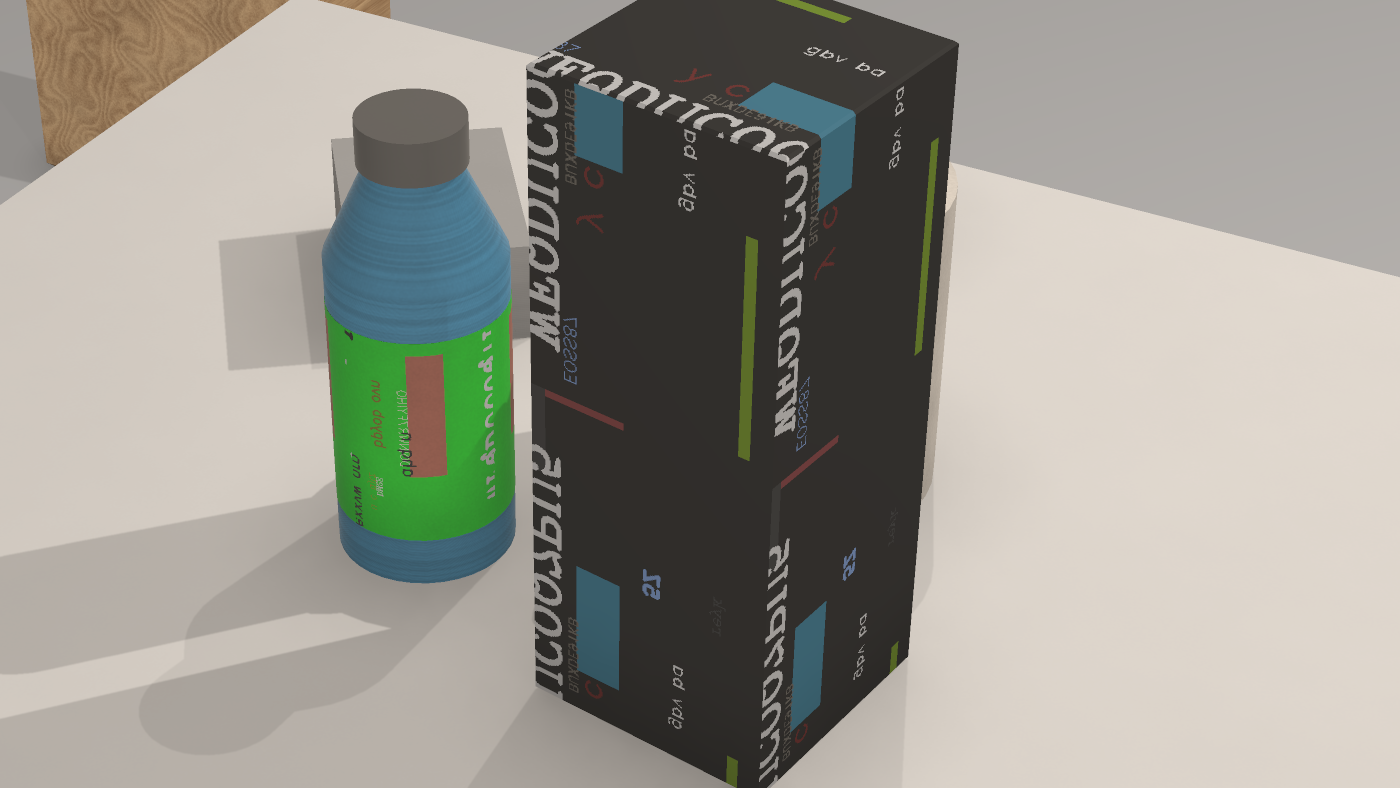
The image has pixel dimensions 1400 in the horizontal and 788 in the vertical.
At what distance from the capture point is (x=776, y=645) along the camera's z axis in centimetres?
68.0

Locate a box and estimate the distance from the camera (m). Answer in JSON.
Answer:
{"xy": [732, 365], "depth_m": 0.637}

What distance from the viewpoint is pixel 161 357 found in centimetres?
86.4

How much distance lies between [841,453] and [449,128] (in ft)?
0.444

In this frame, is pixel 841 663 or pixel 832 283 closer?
pixel 832 283

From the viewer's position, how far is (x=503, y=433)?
2.504 ft

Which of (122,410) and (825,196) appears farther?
(122,410)

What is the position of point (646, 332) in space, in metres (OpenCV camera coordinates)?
(-0.013, -0.014, 0.650)

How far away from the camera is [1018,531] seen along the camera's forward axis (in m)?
0.800

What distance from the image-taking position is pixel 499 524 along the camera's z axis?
0.778 metres

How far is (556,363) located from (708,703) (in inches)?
3.78

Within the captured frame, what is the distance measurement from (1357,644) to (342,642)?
0.910ft

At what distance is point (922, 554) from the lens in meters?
0.790

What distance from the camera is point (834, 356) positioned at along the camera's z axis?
650 millimetres

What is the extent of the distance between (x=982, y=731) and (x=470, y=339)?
17.0 centimetres

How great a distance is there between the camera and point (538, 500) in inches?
27.62

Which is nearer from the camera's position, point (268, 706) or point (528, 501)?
point (268, 706)

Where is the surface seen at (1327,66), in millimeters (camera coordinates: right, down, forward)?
(565, -295, 2500)
